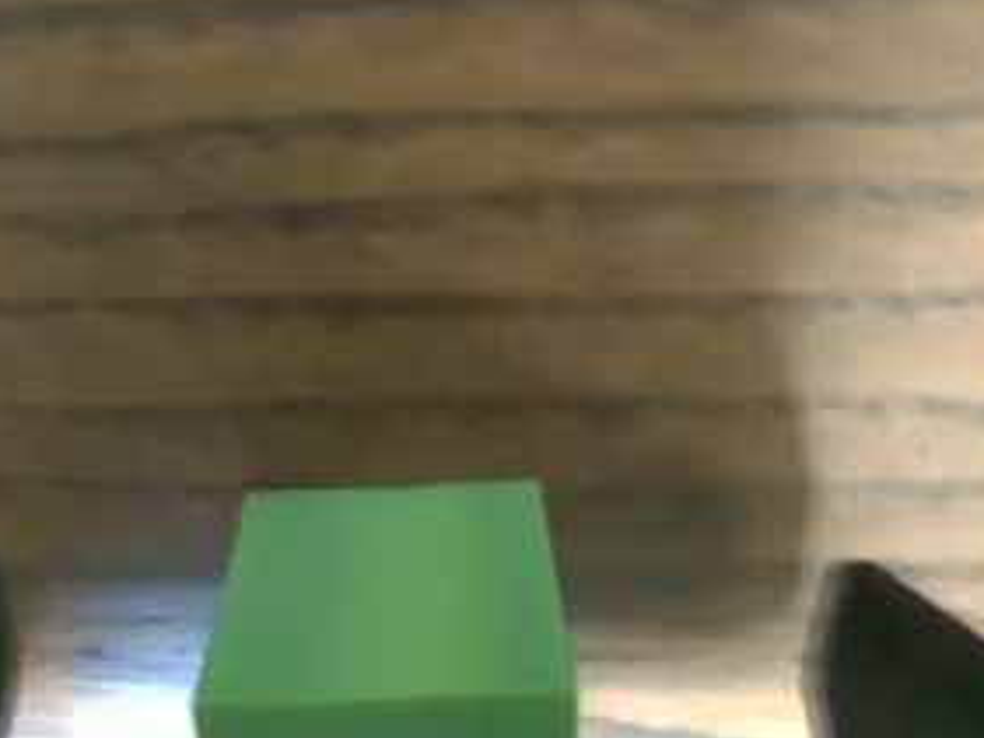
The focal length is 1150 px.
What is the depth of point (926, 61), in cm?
9.3
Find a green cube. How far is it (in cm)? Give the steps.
Pixel: (390, 704)
Edge pixels: (201, 683), (576, 683)
Size in pixels = 576 - 201 = 375 px
Real size ≈ 2.5 cm
Distance from the camera = focal length · real size / size in pixels = 1150 · 2.5 / 375 = 7.7 cm
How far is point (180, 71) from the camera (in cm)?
9.3
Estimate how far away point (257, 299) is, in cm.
10.0
